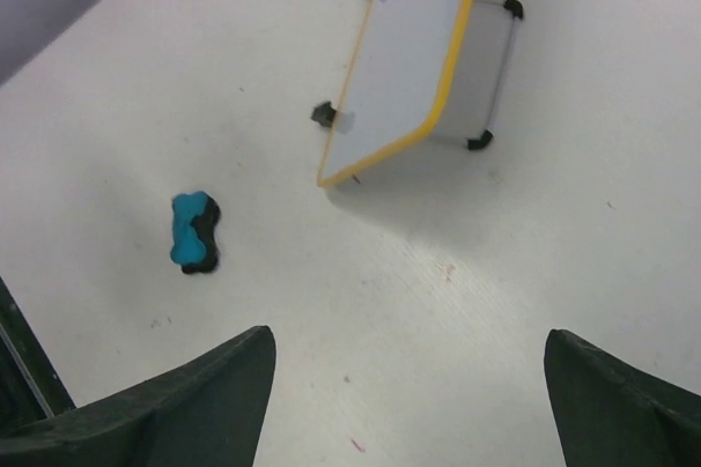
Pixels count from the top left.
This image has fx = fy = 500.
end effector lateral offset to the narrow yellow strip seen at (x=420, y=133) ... right: 0.5 cm
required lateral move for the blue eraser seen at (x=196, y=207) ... left
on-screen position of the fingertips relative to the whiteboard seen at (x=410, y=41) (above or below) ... below
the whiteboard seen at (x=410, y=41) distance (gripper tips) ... 27.2 cm
